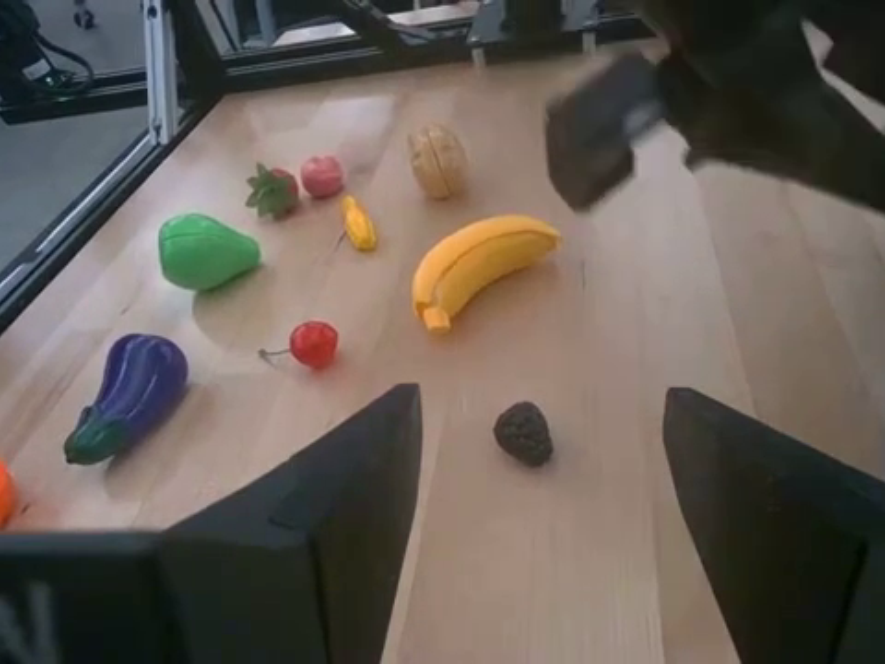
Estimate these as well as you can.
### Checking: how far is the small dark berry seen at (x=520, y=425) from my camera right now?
Measured from the camera, the small dark berry seen at (x=520, y=425) is 0.257 meters away.

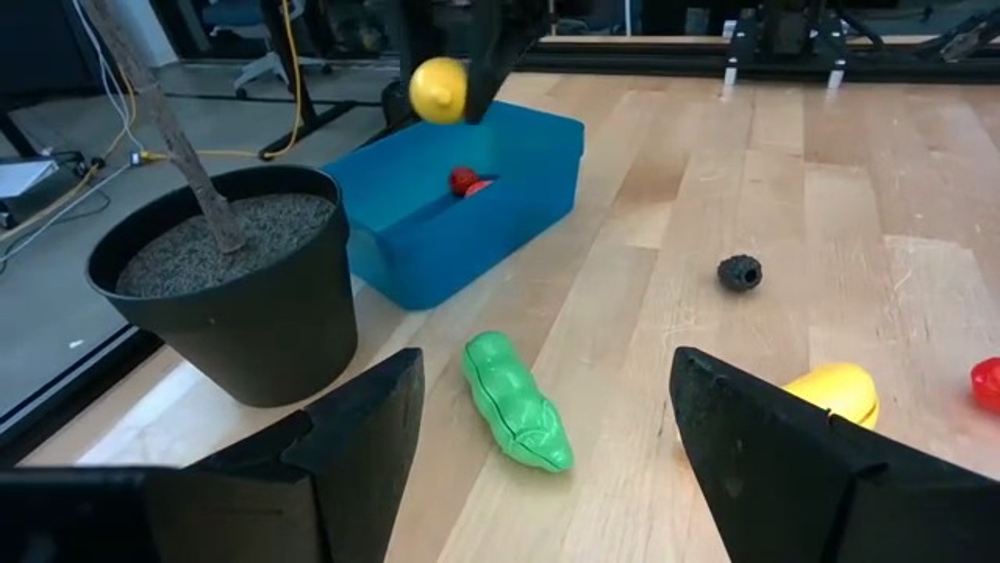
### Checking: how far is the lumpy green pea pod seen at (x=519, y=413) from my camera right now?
Measured from the camera, the lumpy green pea pod seen at (x=519, y=413) is 0.230 meters away.

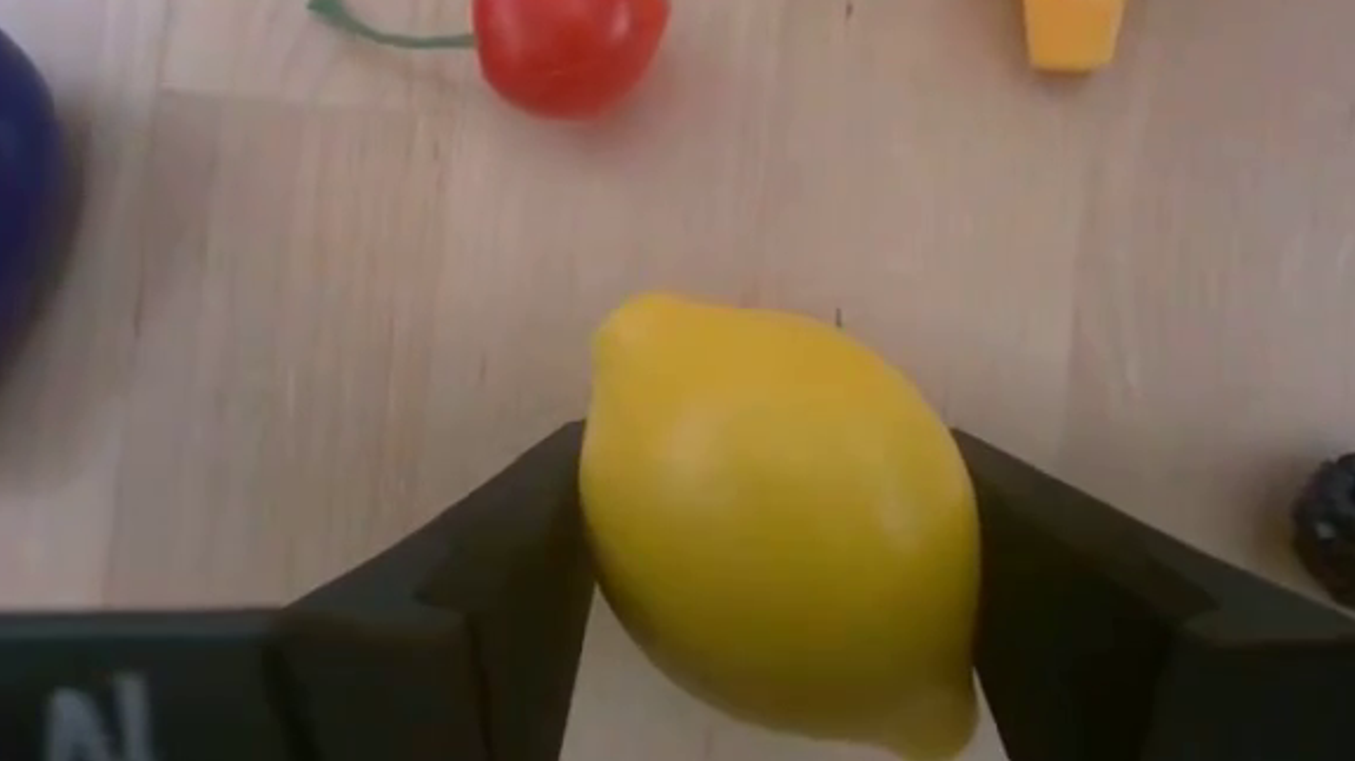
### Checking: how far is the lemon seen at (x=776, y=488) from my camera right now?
Measured from the camera, the lemon seen at (x=776, y=488) is 0.074 meters away.

